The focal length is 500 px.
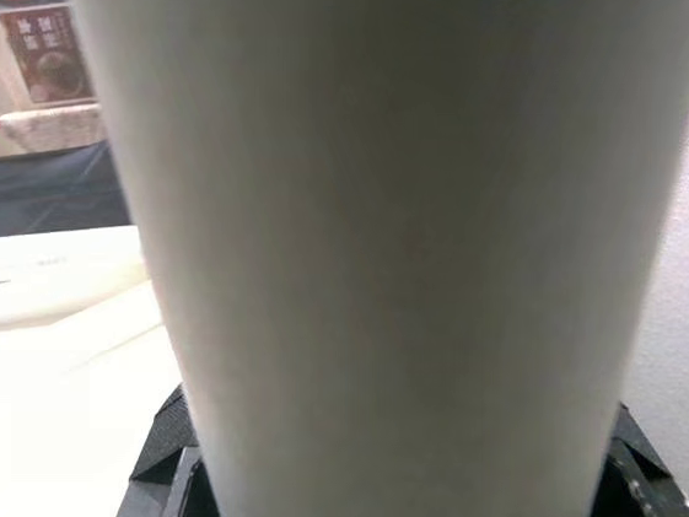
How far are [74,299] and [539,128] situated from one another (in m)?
0.263

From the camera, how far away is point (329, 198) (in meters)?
0.043

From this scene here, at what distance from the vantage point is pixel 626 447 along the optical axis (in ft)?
0.221

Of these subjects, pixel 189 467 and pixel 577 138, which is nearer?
pixel 577 138

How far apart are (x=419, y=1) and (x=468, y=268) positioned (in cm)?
2.3

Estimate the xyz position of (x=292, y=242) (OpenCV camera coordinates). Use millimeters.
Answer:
(-5, -2, 45)

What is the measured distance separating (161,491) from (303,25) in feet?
0.191

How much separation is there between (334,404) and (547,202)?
3.0 cm

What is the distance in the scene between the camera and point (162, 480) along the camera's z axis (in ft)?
0.211

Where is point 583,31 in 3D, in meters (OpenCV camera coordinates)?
(0.019, -0.018, 0.040)

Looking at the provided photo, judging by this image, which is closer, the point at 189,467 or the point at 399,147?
the point at 399,147

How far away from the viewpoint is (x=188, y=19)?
1.54 inches

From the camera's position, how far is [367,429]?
0.055m

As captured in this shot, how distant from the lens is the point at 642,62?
0.138 feet

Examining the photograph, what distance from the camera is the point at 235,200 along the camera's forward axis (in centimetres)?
4.5

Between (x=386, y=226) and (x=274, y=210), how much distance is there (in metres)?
0.010

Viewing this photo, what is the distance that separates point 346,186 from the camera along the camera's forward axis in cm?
4.3

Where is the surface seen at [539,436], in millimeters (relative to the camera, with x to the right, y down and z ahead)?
(22, 20, 58)

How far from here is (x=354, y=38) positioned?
0.038 metres
